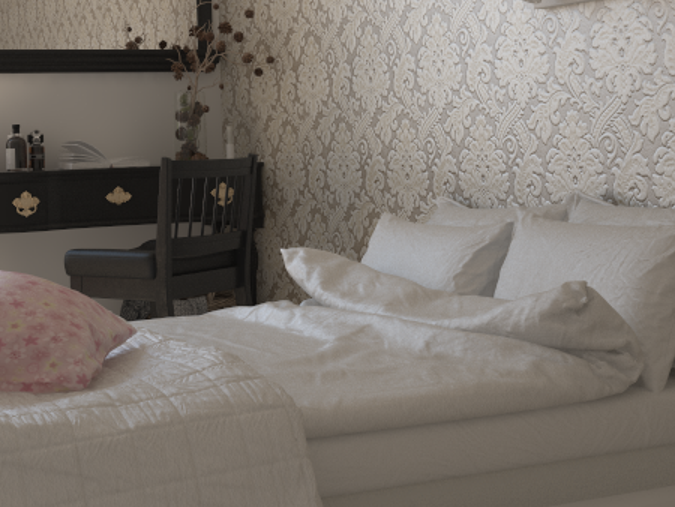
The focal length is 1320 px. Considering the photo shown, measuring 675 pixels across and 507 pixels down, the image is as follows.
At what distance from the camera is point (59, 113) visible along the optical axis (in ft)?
15.3

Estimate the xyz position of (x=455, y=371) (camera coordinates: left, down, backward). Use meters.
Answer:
(-0.20, 0.20, -2.39)

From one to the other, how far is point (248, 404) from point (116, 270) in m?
1.91

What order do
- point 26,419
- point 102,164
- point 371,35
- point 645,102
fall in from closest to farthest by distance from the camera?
point 26,419, point 645,102, point 371,35, point 102,164

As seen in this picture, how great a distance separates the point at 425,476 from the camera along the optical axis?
2252 millimetres

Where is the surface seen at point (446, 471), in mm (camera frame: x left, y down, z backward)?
(-172, 347, -2270)

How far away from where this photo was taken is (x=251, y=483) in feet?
6.54

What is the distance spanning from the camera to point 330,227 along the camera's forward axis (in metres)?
4.28

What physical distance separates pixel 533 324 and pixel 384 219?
1071mm

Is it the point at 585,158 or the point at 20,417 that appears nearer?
the point at 20,417

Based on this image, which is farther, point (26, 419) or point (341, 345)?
point (341, 345)

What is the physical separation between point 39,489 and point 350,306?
1.22m

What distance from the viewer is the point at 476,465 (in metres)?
2.30

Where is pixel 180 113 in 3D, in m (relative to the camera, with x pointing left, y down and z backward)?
(0.55, -0.49, -4.62)

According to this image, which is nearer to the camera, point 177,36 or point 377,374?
point 377,374

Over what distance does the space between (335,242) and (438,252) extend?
1141 millimetres

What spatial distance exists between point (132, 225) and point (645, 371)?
8.77 ft

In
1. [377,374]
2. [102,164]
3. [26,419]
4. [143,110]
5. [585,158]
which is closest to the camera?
[26,419]

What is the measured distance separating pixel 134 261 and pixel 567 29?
4.69 feet

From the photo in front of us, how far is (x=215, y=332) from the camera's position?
298 cm

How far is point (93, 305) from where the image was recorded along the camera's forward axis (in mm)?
2385

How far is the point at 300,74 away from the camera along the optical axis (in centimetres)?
438

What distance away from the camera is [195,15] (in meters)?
4.88
